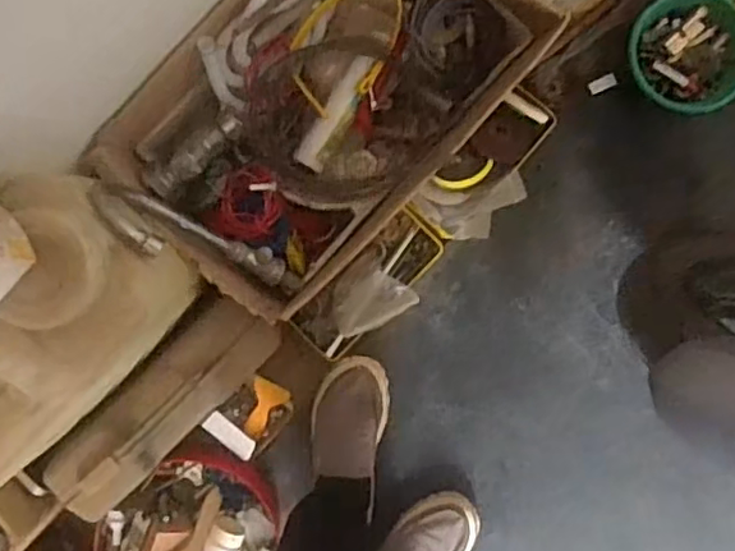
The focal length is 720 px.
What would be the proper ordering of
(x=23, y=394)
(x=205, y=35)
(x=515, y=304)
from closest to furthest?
(x=23, y=394) → (x=205, y=35) → (x=515, y=304)

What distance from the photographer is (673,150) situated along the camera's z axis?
115.3 centimetres

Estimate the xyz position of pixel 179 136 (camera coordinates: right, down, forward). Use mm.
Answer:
(-272, -201, 1014)

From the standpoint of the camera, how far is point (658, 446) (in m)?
1.12

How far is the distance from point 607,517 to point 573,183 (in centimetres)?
50.5

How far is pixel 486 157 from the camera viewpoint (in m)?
1.05

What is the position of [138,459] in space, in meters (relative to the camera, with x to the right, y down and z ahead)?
(-0.297, 0.237, 0.933)

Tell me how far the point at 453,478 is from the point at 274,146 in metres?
0.56

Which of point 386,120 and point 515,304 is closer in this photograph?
point 386,120

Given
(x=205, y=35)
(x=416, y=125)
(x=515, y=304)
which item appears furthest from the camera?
(x=515, y=304)

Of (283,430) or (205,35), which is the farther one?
(283,430)

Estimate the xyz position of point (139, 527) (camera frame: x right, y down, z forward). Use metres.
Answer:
(-0.328, 0.361, 1.044)

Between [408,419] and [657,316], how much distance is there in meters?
0.40

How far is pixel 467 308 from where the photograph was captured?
3.647ft

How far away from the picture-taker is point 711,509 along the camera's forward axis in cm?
112.6

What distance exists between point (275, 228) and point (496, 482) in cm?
51.4

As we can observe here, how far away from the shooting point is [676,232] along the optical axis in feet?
3.84

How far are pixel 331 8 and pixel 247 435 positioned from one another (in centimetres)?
63.3

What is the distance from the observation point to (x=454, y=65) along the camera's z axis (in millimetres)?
1003

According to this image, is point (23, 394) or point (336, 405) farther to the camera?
point (336, 405)

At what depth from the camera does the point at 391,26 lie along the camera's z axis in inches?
38.47

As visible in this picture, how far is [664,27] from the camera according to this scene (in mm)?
1039

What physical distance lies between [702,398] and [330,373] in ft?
1.61
